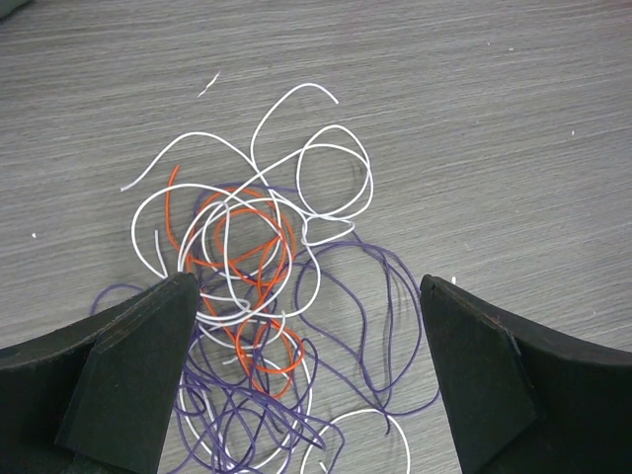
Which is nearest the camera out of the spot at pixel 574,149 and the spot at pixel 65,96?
spot at pixel 65,96
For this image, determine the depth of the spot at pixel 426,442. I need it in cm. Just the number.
29.5
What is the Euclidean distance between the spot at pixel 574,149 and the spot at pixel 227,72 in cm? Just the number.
29.9
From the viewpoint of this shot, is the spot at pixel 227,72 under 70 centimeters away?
Yes.
